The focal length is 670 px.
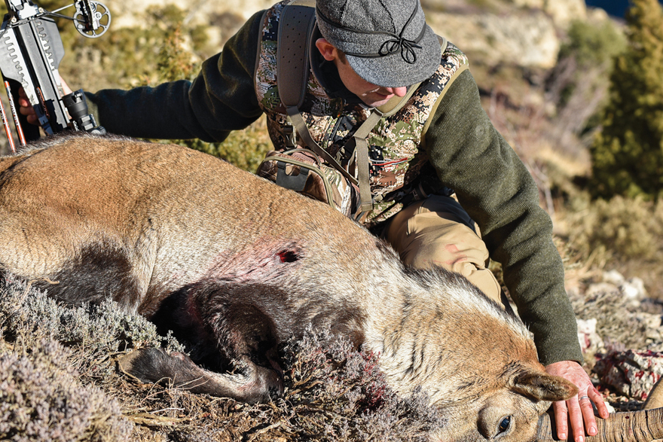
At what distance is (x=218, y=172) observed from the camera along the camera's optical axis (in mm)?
3105

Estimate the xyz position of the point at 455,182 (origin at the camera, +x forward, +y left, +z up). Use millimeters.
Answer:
(3226, -602, 187)

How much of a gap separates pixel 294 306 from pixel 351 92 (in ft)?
3.55

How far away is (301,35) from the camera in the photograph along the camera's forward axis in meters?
3.31

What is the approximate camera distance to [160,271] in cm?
292

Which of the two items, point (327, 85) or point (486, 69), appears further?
point (486, 69)

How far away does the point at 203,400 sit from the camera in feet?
9.12

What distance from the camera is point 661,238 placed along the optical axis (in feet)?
24.6

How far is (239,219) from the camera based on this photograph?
9.68 ft

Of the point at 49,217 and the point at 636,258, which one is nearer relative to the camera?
the point at 49,217

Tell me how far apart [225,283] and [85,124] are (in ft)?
4.66

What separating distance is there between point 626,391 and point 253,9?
522 inches

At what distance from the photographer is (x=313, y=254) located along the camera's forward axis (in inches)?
114

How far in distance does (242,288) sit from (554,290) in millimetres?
1422

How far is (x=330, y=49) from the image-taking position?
3.08 meters

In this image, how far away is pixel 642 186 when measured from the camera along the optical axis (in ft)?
36.1

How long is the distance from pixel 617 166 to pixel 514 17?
100 ft

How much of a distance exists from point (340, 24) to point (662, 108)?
9726mm

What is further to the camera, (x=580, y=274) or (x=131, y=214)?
(x=580, y=274)

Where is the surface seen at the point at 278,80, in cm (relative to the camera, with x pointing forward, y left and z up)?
(334, 26, 70)

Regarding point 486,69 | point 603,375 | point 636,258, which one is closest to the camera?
point 603,375

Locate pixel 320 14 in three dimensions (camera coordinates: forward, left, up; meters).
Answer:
(2.95, 0.05, 0.92)

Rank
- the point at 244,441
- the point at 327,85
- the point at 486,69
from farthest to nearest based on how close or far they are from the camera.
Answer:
the point at 486,69 → the point at 327,85 → the point at 244,441
